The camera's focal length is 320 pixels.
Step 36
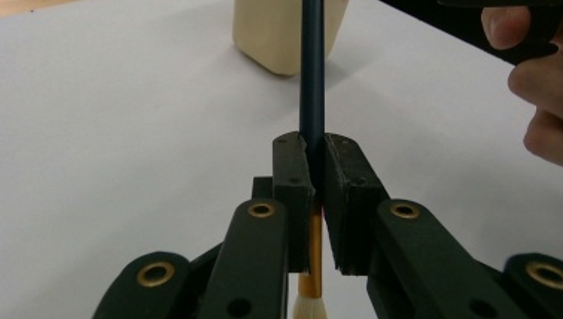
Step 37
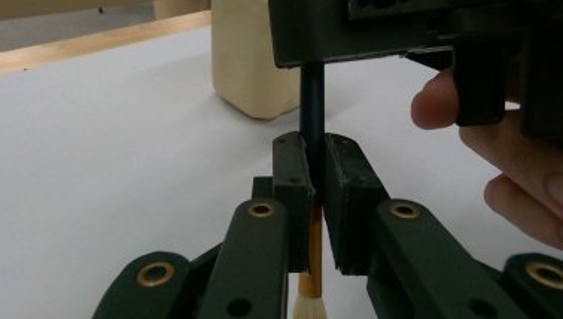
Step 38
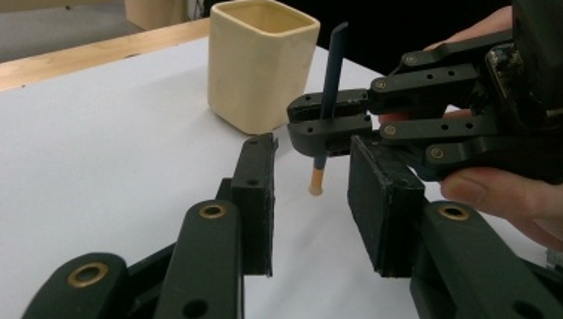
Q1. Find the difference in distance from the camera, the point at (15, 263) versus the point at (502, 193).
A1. roughly 0.070 m

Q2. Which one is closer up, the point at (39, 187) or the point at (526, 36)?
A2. the point at (526, 36)

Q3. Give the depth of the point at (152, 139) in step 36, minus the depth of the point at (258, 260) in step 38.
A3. 0.153 m

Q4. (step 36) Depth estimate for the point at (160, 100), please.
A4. roughly 0.261 m

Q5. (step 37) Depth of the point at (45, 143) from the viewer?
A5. roughly 0.251 m

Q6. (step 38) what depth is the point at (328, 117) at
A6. roughly 0.158 m

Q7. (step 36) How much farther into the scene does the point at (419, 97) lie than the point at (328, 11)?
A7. roughly 0.061 m

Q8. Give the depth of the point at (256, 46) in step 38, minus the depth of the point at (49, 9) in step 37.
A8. -1.008 m

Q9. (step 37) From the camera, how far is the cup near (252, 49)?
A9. roughly 0.258 m

